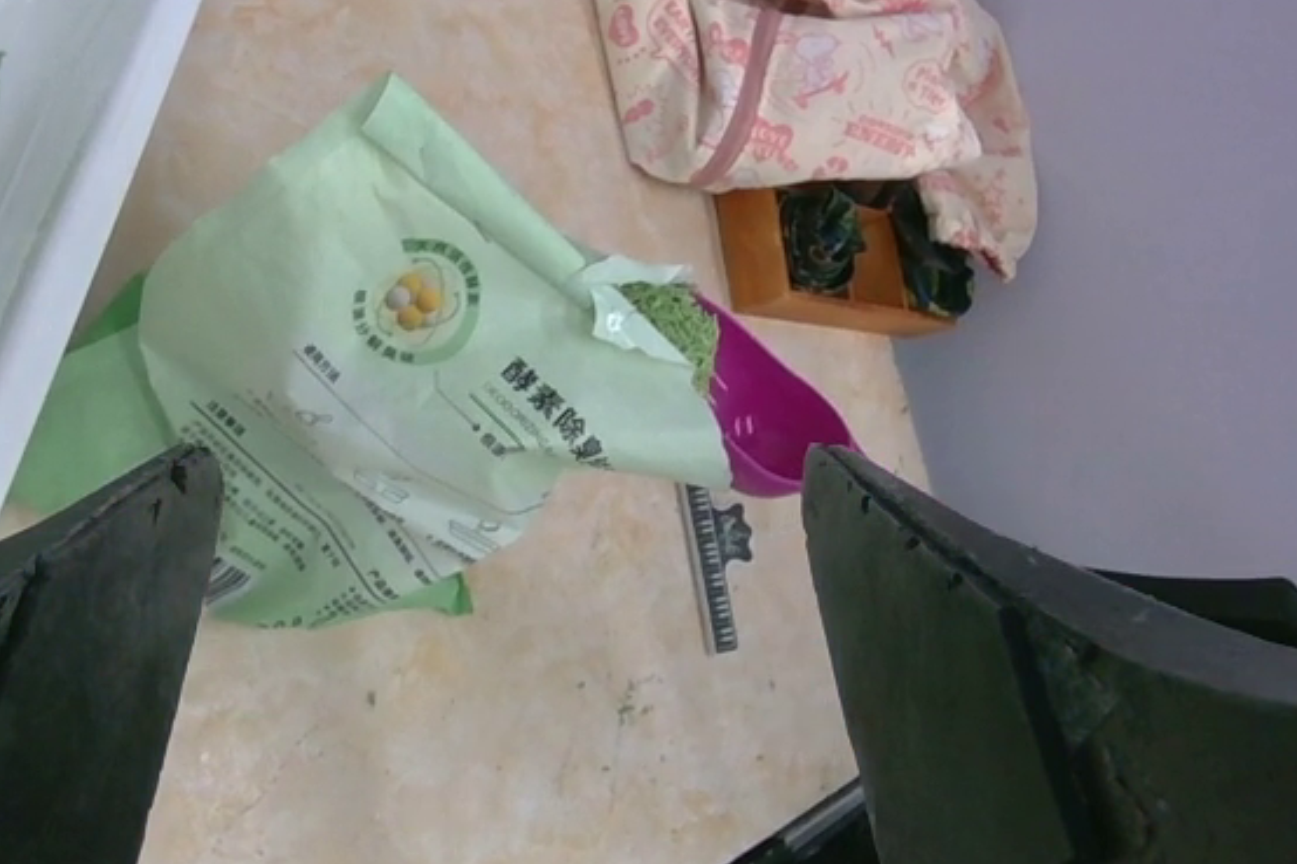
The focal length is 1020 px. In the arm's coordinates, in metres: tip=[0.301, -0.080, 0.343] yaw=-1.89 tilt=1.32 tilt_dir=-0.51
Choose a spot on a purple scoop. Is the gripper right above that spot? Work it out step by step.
Purple scoop: pixel (778, 420)
Spot straight below the gripper: (6, 642)
Error right in the picture ~ 0.260 m
Error up in the picture ~ 0.097 m
Picture right, in the arm's axes = (cos(yaw), sin(yaw)) = (cos(-1.89), sin(-1.89)) = (-0.314, -0.949)
Picture up, in the arm's axes = (-sin(yaw), cos(yaw)) = (0.949, -0.314)
Move = error right * picture right + error up * picture up = 0.260 * (-0.314, -0.949) + 0.097 * (0.949, -0.314) = (0.010, -0.277) m
Target = tip + move = (0.301, -0.080) + (0.010, -0.277) = (0.311, -0.357) m
Length of the move = sqrt(0.010**2 + (-0.277)**2) = 0.277 m
Lined up (within 0.02 m)? 0.277 >= 0.02, so no
